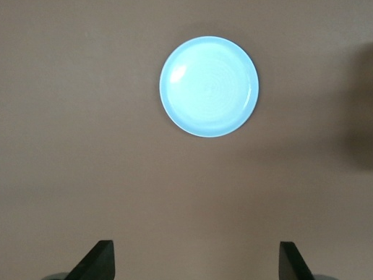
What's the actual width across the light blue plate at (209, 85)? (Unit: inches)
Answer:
That'd be about 7.4 inches.
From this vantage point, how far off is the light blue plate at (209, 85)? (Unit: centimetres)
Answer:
The light blue plate at (209, 85) sits about 53.7 centimetres away.
